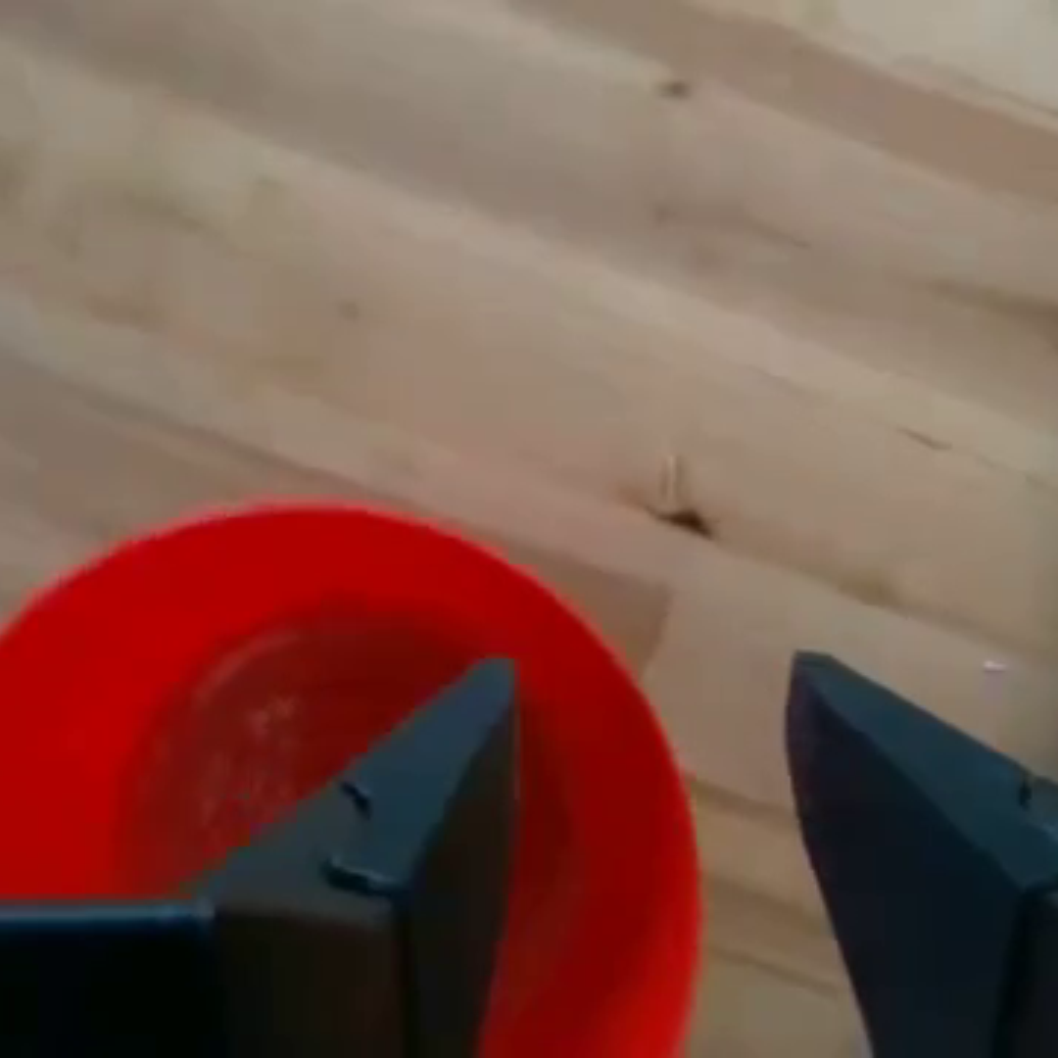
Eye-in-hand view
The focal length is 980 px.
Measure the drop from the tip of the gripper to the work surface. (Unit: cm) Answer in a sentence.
To bring its tips level with the work surface, the hand must descend 8.1 cm.
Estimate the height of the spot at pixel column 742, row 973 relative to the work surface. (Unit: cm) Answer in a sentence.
The spot at pixel column 742, row 973 is 0.0 cm above the work surface.
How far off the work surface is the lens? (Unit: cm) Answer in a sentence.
The camera is 19.0 cm above the work surface.
